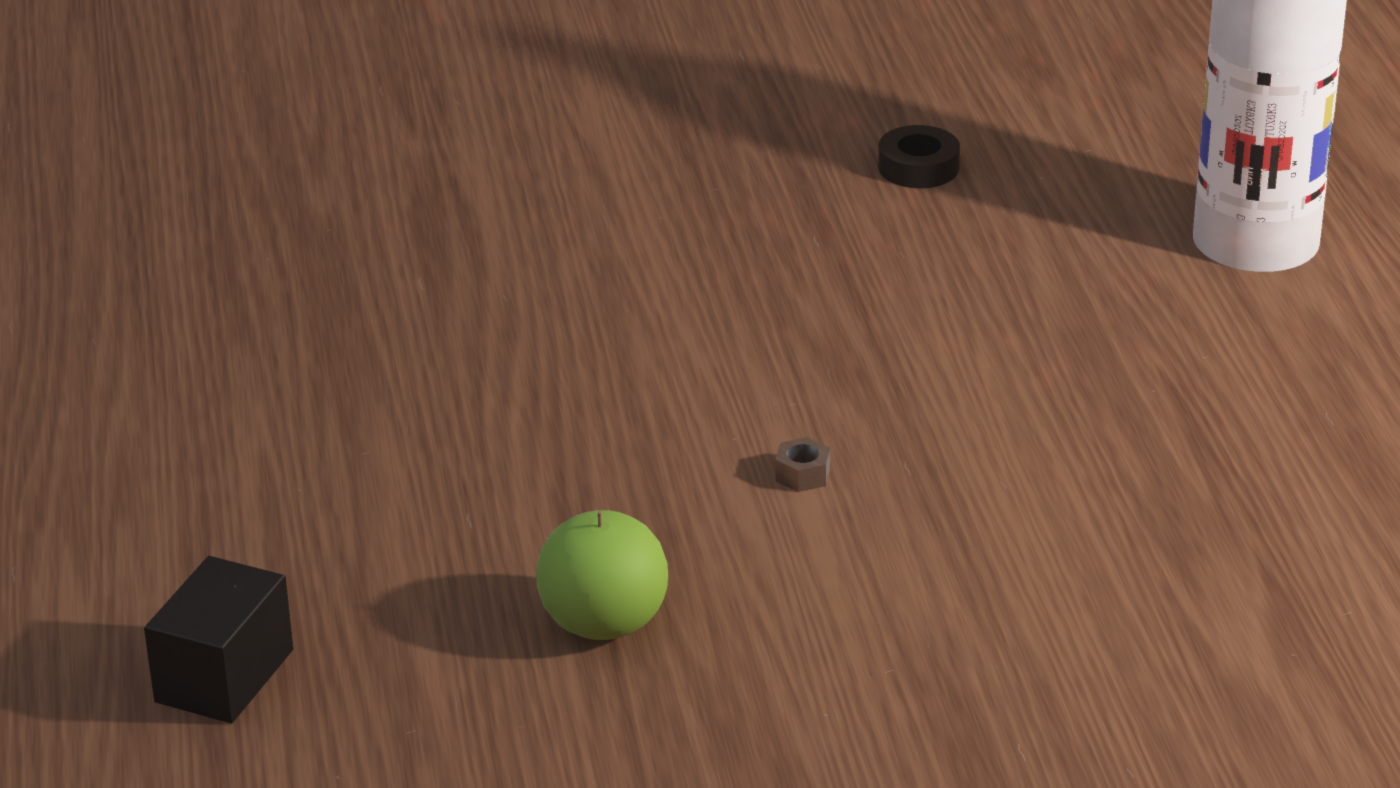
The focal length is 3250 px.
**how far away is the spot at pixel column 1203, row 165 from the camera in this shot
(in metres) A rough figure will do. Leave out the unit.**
2.2

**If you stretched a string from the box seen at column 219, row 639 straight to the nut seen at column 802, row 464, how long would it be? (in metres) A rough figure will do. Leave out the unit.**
0.4

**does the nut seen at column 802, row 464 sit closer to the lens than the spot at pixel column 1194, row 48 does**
Yep

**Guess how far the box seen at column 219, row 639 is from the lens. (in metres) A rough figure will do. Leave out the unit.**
1.8

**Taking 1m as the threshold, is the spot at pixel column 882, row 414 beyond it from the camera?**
Yep

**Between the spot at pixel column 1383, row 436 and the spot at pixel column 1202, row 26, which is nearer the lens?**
spot at pixel column 1383, row 436

